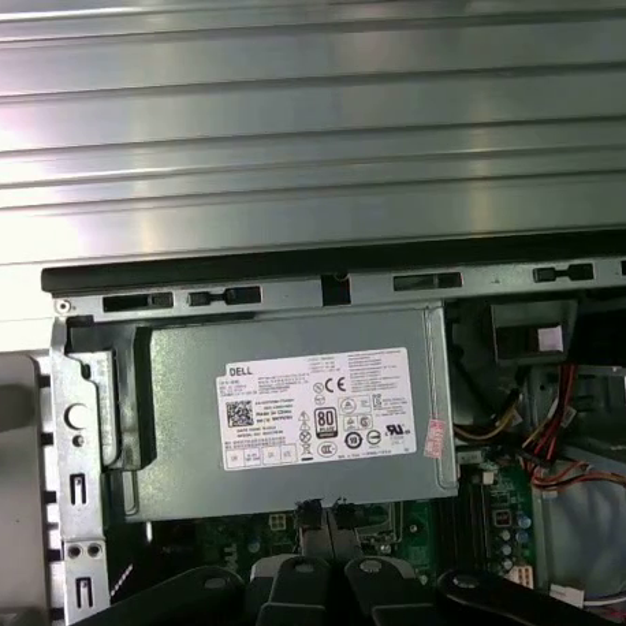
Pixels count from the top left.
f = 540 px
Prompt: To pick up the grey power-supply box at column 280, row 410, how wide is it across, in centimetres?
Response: 7.5 centimetres

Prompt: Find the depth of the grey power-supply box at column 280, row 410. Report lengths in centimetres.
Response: 21.5 centimetres

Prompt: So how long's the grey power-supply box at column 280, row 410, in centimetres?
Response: 11.8 centimetres

